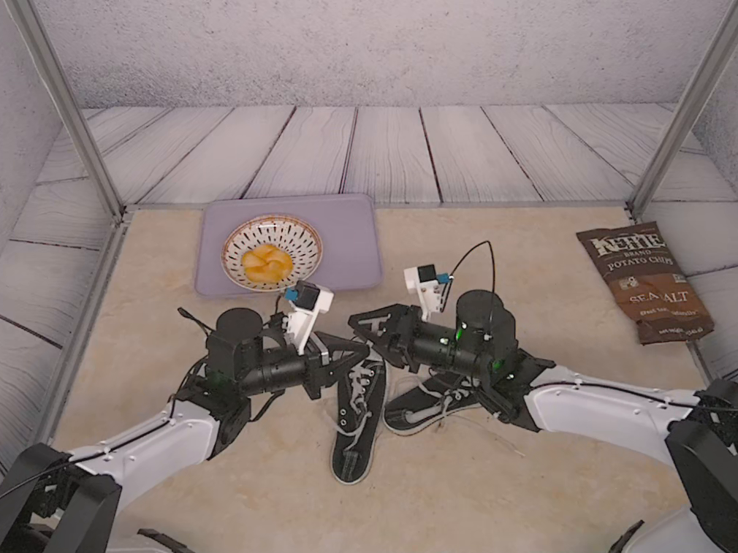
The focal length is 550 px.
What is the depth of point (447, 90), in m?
1.049
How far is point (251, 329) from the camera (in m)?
0.666
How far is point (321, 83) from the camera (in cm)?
103.6
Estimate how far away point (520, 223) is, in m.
1.215
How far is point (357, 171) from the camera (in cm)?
120.0
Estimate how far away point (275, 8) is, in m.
0.934
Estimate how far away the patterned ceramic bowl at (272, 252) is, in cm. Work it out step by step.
True span ~ 18.7 cm
Edge pixels: (241, 283), (303, 221)
Span in pixels = sqrt((303 - 241)**2 + (283 - 221)**2) = 88 px
Depth = focal length * true span / span in pixels = 550 * 18.7 / 88 = 116.9 cm
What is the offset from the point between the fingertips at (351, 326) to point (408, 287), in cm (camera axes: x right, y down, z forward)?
8.1, -5.6, -0.3
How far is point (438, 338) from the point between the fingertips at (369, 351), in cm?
10.8
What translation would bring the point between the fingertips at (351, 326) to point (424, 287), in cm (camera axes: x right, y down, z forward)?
10.4, -5.6, -0.8
